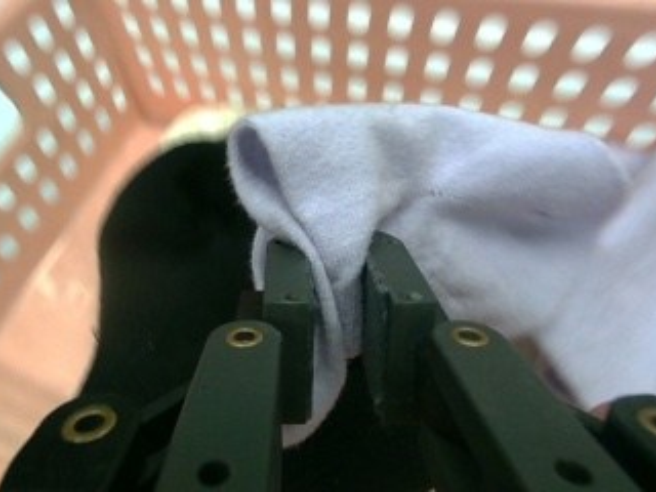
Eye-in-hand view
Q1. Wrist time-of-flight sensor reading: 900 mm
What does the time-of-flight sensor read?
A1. The time-of-flight sensor reads 900 mm.

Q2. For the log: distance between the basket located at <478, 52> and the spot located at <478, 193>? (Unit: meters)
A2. 0.073m.

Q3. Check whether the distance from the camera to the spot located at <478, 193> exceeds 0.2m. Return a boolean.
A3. False

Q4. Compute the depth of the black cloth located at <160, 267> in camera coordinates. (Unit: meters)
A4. 0.151m.

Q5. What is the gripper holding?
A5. The gripper is holding a pale lilac piece of fabric between its jaws.

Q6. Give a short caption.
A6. Gripper pinching fabric in a basket

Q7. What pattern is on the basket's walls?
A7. Rows of small rounded holes

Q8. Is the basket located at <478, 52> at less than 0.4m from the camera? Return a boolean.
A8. True

